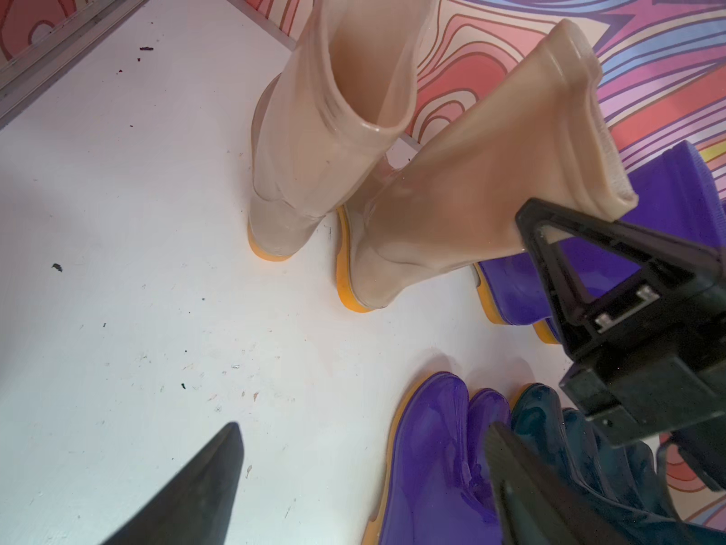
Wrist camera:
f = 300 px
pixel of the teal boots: [538, 415]
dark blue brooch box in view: no
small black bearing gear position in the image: not in view
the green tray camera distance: no green tray visible
